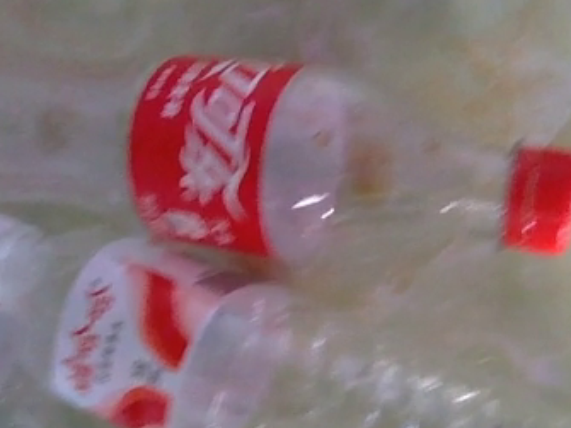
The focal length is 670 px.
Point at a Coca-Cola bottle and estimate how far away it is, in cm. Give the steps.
Location: (220, 161)
Edges: (209, 245), (252, 62)
Span in the image = sqrt((252 - 209)**2 + (245 - 62)**2) = 188 px
True span ~ 5.6 cm
Depth = focal length * true span / span in the image = 670 * 5.6 / 188 = 20.0 cm
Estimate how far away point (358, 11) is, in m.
0.235
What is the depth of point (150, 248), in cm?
21.6
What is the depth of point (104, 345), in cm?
20.2
